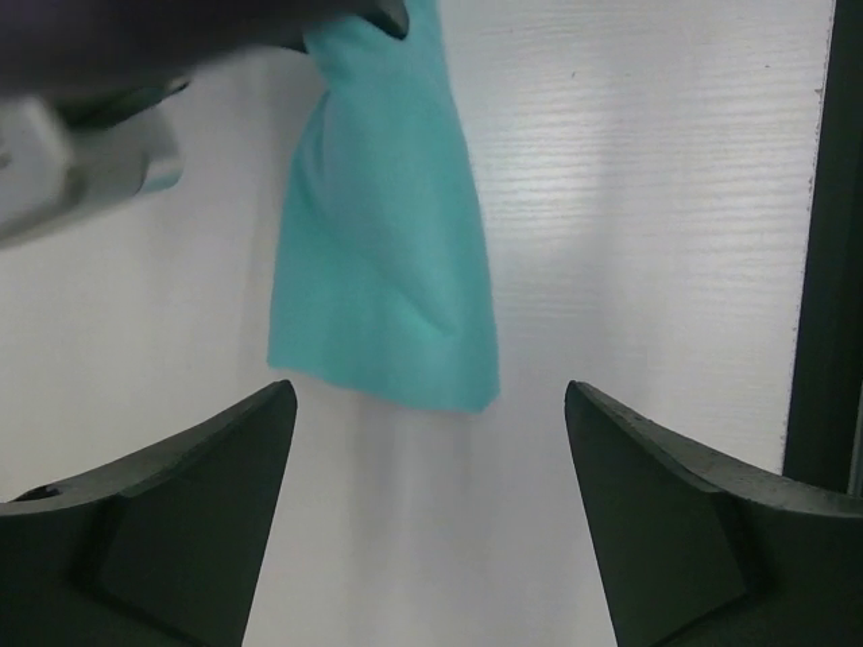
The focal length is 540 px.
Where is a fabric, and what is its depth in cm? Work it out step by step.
Position in the image: (382, 313)
Edge pixels: (384, 33), (384, 396)
Apparent size = 396 - 33 = 363 px
True size ≈ 15.6 cm
Depth = focal length × true size / apparent size = 540 × 15.6 / 363 = 23.2 cm
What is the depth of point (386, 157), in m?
0.217
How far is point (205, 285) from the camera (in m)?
0.290
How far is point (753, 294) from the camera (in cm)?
23.6
